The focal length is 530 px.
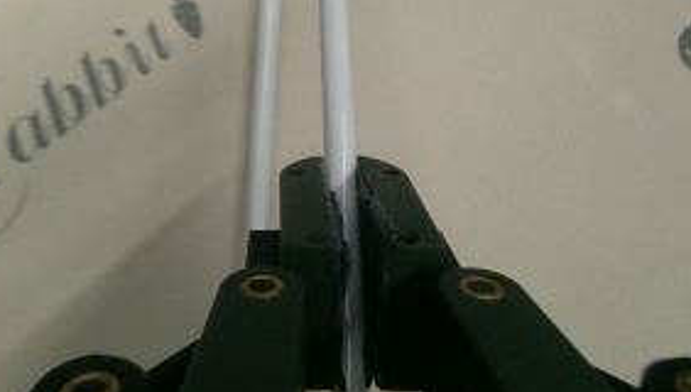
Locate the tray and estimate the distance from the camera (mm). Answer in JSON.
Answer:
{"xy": [567, 180], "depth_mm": 173}

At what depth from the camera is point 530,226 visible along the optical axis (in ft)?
0.54

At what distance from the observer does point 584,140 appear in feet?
0.59

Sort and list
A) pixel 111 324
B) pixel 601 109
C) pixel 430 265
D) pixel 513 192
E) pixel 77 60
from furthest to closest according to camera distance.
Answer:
pixel 601 109
pixel 513 192
pixel 77 60
pixel 111 324
pixel 430 265

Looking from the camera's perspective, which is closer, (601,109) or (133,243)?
(133,243)

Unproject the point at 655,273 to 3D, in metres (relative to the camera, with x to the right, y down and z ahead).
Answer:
(0.092, 0.023, 0.170)

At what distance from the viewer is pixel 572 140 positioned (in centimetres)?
17.9

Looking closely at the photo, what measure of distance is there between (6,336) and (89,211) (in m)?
0.04

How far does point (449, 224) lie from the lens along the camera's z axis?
0.514ft

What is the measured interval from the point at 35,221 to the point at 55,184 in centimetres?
1.1

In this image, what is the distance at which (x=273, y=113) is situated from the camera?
15.4 centimetres

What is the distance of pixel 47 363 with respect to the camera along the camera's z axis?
0.12 m

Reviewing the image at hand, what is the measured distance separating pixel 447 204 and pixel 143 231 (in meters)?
0.09

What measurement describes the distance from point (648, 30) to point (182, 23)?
6.70 inches

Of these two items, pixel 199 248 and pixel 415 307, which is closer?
pixel 415 307

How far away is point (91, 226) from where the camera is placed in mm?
130

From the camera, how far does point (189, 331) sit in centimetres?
12.8

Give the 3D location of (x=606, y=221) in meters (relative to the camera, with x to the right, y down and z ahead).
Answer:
(0.079, 0.008, 0.171)
